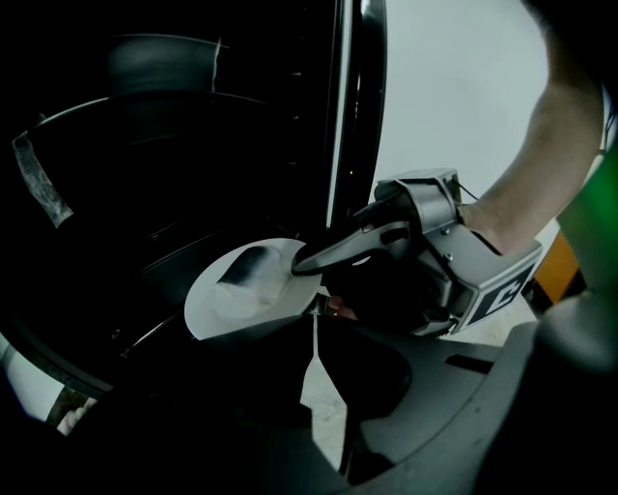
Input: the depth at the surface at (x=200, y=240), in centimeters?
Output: roughly 22.1 cm
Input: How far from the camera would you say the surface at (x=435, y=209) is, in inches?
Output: roughly 2.9 in
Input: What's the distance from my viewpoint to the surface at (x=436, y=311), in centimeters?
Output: roughly 7.8 cm
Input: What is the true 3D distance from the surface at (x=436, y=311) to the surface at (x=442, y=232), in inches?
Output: roughly 2.2 in
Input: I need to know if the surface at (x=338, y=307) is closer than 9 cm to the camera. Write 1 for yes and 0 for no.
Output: 0
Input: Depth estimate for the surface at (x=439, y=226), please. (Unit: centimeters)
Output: roughly 7.5 cm
